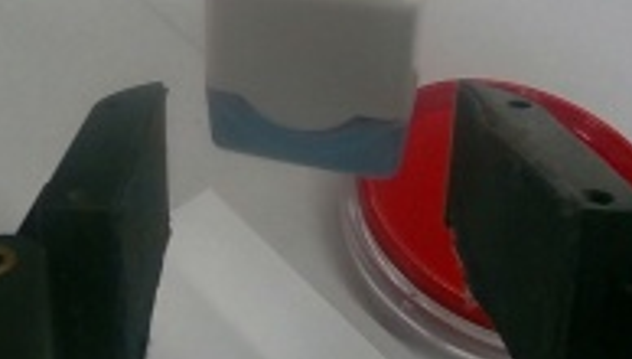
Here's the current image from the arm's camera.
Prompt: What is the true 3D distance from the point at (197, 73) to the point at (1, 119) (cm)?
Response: 5.7cm

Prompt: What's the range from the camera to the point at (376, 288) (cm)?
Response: 16.9cm

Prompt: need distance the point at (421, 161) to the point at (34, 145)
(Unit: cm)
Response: 10.1cm

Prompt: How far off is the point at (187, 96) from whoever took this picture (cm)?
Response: 20.2cm

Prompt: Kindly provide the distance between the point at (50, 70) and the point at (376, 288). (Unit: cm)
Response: 11.3cm

